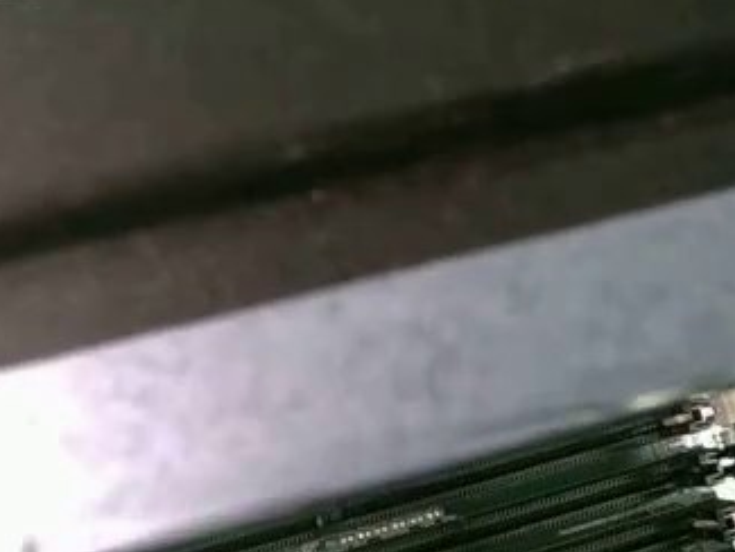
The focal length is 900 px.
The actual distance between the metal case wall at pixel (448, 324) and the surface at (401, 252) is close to 0.3 centimeters.
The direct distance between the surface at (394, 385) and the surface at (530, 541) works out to 15.1 centimeters.
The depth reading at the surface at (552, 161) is 3.0 centimeters.
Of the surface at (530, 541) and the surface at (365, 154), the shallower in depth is the surface at (365, 154).
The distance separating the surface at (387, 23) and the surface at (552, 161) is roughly 0.7 centimeters.
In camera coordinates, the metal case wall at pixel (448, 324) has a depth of 2.9 centimeters.
